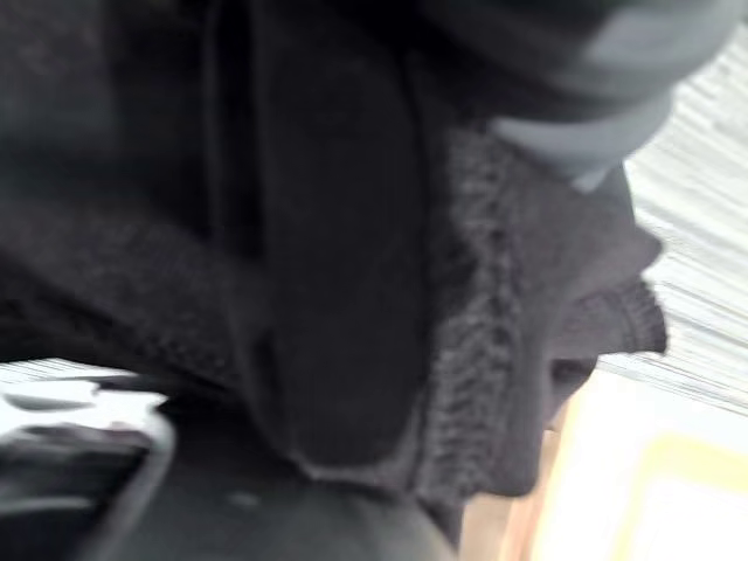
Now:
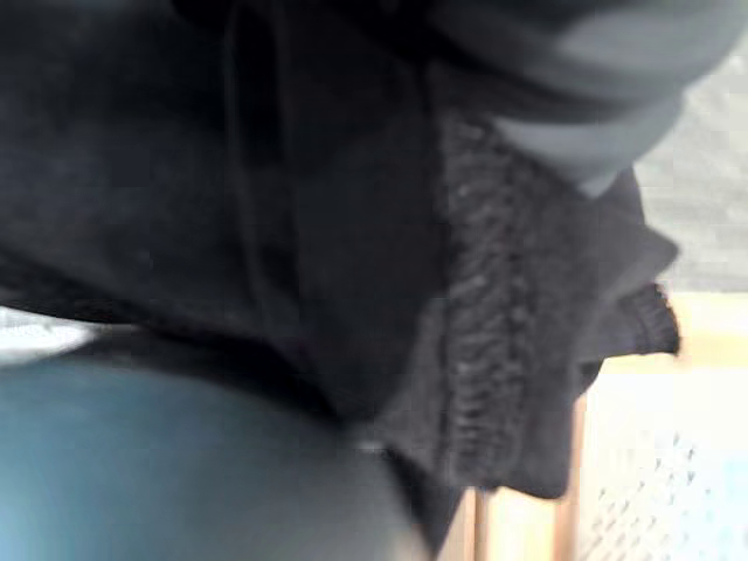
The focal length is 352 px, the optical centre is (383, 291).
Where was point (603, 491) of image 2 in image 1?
out of view
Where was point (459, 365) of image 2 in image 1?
moved
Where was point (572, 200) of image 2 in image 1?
on the gripper
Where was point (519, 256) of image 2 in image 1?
moved
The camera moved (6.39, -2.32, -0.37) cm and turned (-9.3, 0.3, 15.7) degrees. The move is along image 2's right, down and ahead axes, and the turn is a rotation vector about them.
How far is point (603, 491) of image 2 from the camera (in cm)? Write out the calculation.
Same point in image 1: out of view, so can't triangulate
Estimated depth ≈ 16.5 cm
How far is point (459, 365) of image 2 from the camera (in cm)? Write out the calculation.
Same point in image 1: it moved, so can't triangulate
Estimated depth ≈ 5.9 cm
